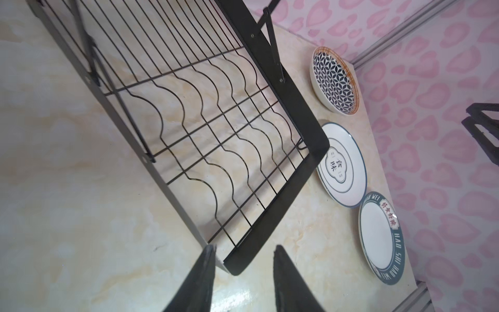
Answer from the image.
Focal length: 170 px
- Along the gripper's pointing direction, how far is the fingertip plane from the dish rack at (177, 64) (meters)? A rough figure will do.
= 0.25
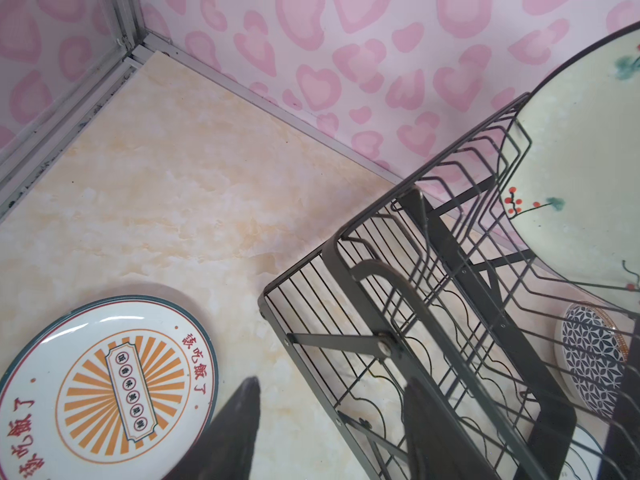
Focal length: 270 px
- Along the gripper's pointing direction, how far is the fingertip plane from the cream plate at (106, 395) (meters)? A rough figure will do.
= 0.11
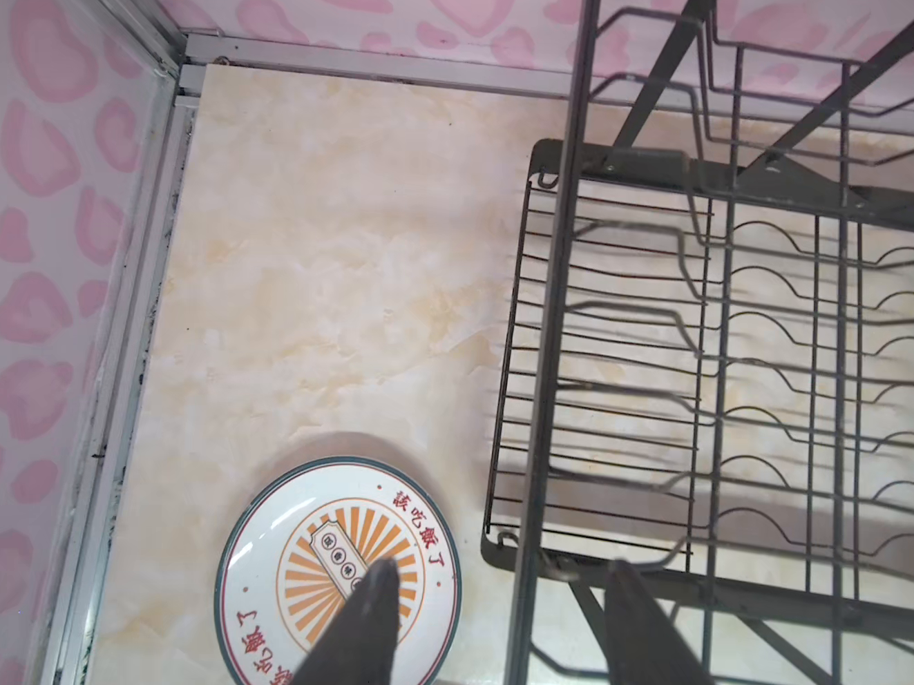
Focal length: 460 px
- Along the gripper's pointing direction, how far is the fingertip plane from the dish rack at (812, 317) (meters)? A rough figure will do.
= 0.28
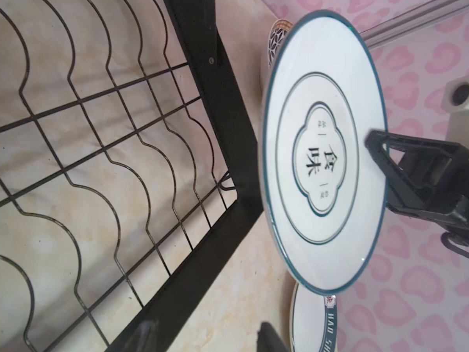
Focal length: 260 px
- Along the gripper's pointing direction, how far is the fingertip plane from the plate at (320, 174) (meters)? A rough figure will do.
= 0.13
